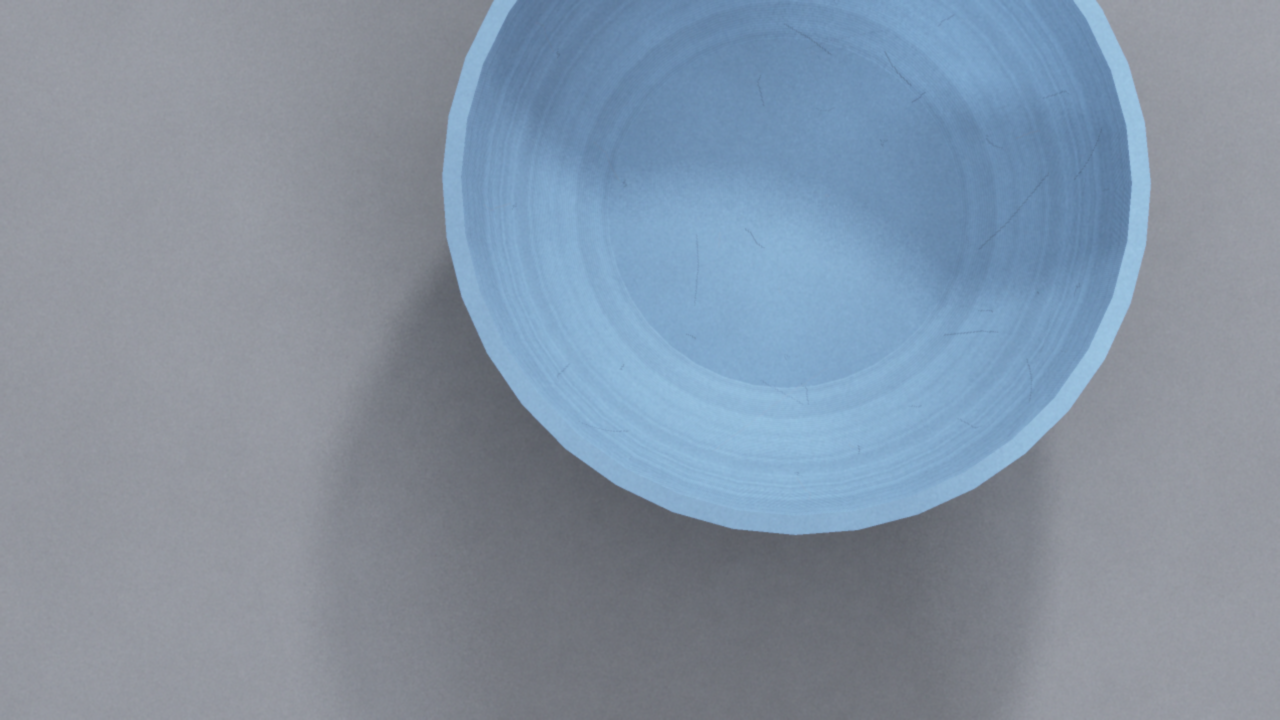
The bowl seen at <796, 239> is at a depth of 471 mm.
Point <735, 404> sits 465 mm from the camera.
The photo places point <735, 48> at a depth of 474 mm.
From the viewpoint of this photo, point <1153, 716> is 467 mm away.
